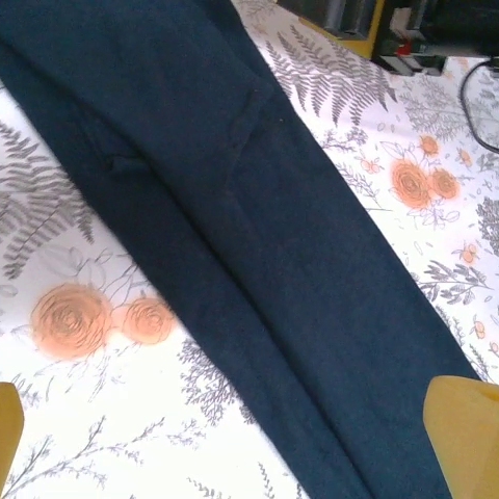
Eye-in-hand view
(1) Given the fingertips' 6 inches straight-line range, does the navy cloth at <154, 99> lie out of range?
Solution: Yes.
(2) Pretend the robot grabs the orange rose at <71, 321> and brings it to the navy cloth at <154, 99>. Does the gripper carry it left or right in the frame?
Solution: Right.
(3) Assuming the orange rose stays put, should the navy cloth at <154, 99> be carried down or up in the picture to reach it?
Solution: Down.
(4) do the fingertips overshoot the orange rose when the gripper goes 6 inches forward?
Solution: Yes.
